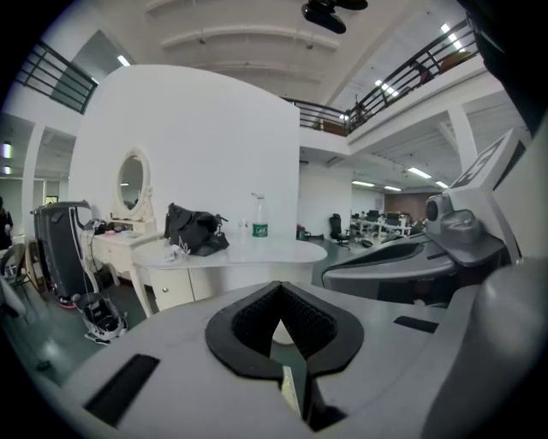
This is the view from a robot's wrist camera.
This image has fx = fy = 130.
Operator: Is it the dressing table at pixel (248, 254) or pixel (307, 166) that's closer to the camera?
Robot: the dressing table at pixel (248, 254)
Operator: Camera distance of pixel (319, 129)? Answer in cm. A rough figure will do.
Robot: about 269cm
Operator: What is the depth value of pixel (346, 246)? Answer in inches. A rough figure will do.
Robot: about 144in
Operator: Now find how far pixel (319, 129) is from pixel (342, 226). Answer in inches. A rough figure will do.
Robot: about 116in
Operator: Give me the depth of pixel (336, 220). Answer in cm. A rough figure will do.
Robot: about 376cm
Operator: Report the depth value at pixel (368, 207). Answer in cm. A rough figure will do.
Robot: about 500cm
